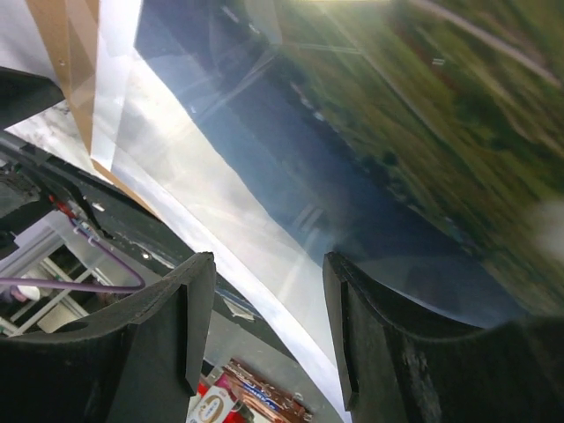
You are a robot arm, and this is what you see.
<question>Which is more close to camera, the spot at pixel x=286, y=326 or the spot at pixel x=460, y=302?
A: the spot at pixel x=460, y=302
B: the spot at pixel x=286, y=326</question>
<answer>A</answer>
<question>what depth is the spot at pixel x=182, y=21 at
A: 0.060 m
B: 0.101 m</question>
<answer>B</answer>
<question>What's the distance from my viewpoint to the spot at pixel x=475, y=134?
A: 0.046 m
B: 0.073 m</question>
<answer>B</answer>
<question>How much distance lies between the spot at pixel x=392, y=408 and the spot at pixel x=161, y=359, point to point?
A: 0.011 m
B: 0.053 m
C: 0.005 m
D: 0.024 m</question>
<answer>B</answer>
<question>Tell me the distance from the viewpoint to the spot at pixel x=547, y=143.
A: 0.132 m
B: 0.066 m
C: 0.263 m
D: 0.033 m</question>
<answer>B</answer>
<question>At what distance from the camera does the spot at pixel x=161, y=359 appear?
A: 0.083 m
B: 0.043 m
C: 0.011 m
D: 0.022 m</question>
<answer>A</answer>
